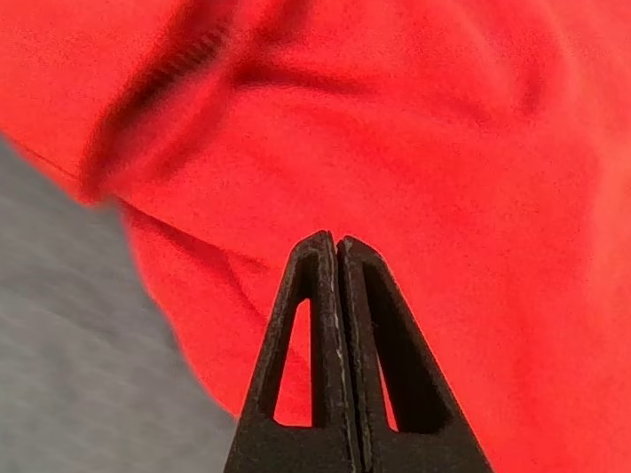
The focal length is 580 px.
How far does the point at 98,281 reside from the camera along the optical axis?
16.5 centimetres

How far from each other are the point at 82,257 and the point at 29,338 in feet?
0.092

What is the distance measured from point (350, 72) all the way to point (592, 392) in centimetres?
11.7

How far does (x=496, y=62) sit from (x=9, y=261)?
0.150 meters

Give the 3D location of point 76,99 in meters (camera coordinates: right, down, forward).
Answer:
(-0.061, -0.035, 0.147)

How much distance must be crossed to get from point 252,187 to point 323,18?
51 millimetres

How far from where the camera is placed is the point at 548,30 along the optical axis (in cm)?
17.0

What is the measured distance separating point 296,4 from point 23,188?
93mm

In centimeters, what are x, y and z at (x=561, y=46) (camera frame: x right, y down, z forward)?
(6.9, -5.3, 17.0)

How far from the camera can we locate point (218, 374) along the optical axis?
0.538ft

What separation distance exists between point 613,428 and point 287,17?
153mm

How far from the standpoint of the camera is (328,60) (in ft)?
0.544

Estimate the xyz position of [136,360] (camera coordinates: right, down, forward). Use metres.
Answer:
(-0.054, 0.037, 0.168)

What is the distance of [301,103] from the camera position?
0.165m

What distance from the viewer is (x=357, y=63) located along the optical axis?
0.167 meters

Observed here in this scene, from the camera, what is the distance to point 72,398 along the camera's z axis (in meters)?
0.166

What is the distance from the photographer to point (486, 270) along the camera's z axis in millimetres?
172

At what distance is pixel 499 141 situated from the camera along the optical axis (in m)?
0.168
